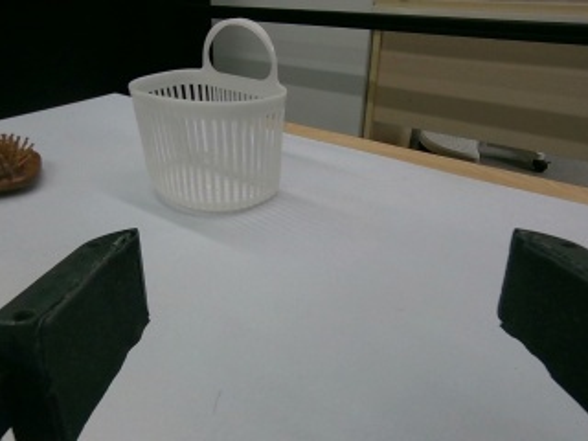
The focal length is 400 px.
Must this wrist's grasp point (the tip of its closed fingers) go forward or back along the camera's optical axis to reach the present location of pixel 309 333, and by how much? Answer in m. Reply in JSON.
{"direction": "forward", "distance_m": 0.110}

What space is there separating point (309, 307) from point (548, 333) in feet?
0.54

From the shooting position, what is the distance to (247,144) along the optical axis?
0.31 meters

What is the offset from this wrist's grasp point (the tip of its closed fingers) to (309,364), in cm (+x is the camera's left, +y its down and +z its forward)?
(-0.1, 6.7, 9.2)

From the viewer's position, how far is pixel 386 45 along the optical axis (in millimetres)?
1375

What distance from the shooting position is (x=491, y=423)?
0.587 feet

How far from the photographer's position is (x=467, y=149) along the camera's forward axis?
1842 millimetres

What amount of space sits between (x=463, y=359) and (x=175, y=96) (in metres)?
0.34

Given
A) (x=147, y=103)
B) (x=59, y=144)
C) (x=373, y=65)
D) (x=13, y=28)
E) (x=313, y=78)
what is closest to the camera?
(x=147, y=103)

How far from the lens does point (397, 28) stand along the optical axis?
107.7cm

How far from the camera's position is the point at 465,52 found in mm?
1260

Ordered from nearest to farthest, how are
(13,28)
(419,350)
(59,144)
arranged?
(419,350), (59,144), (13,28)

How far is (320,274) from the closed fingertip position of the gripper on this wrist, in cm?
15.9

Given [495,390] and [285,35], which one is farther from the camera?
[285,35]

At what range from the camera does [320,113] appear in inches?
62.98

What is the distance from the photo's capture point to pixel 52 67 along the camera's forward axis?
128.9 centimetres

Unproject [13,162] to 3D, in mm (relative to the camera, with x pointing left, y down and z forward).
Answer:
(265, -55, 369)

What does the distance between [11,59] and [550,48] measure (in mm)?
1590

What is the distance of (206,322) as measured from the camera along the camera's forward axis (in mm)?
228

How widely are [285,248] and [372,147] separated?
0.907ft

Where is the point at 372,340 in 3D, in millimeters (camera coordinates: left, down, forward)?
(-43, 66, 219)

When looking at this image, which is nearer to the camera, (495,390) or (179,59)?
(495,390)

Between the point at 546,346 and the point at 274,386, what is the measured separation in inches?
5.34

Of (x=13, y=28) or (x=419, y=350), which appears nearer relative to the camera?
(x=419, y=350)

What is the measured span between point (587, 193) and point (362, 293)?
317 mm

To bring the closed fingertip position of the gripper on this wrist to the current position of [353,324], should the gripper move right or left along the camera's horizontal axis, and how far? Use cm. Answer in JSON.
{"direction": "right", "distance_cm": 2.8}

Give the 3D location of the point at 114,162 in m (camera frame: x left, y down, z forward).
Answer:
(0.193, -0.062, 0.426)
